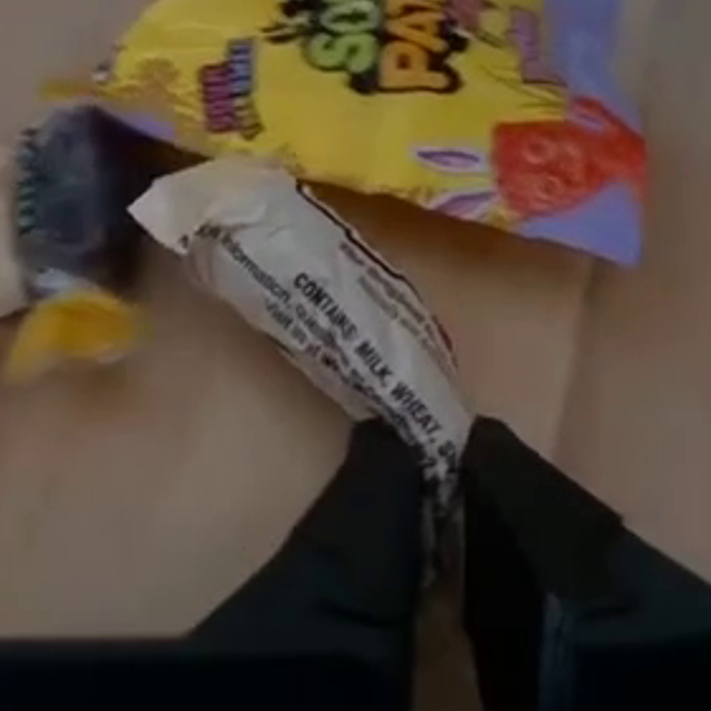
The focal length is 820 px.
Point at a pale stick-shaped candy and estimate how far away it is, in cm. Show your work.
Location: (317, 315)
Opposite edges: (294, 366), (401, 273)
Apparent size = sqrt((401 - 294)^2 + (366 - 273)^2) = 142 px
Real size: about 1.8 cm
Distance from the camera = focal length * real size / apparent size = 820 * 1.8 / 142 = 10.4 cm
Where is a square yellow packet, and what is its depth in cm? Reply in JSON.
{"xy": [375, 67], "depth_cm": 11.9}
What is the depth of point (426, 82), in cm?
11.9
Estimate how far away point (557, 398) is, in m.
0.115
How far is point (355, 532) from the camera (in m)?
0.073
